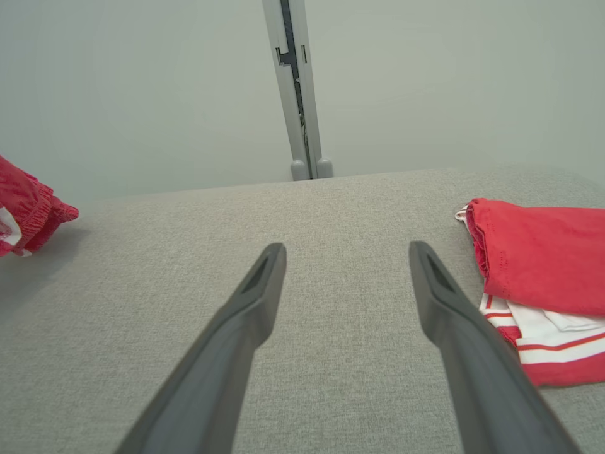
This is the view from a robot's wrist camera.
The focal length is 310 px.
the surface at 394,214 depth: 0.36 m
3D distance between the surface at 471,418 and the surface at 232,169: 0.86 m
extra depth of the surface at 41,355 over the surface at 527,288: 0.05 m
